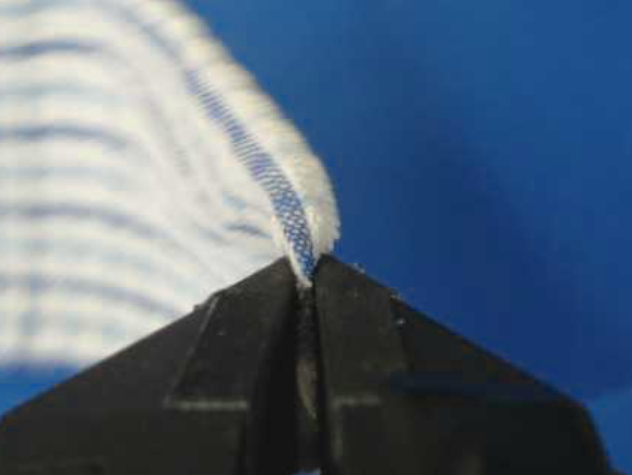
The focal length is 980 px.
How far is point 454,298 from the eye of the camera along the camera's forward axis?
13.02 inches

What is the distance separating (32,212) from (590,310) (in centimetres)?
19.7

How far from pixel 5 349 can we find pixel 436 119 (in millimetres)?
178

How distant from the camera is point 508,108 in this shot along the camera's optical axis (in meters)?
0.370

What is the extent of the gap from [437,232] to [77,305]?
128 millimetres

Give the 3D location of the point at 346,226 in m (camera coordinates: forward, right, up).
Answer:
(0.352, 0.011, 0.004)

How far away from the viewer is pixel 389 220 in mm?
351

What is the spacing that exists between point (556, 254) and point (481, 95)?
0.075m

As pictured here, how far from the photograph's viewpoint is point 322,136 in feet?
1.229

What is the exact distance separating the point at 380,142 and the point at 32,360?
149mm

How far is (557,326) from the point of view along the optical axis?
0.321 metres

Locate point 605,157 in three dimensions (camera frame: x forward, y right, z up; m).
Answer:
(0.354, 0.105, 0.029)

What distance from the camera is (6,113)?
36.4cm

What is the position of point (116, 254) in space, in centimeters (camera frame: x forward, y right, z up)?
(32.8, -6.7, -0.6)

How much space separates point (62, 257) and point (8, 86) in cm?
7.4

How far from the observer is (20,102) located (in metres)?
0.362

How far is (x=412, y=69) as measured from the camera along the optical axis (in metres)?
0.386

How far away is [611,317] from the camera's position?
32.1 cm
